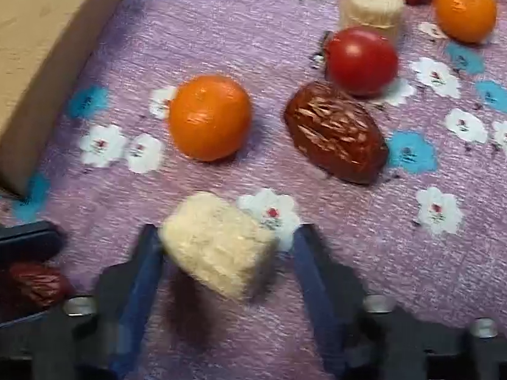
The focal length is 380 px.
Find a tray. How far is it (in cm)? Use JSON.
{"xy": [3, 41], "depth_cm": 21.7}
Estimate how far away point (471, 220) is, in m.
0.119
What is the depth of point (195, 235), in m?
0.111
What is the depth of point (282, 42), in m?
0.186
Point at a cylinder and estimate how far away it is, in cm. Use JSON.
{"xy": [219, 245], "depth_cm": 10.7}
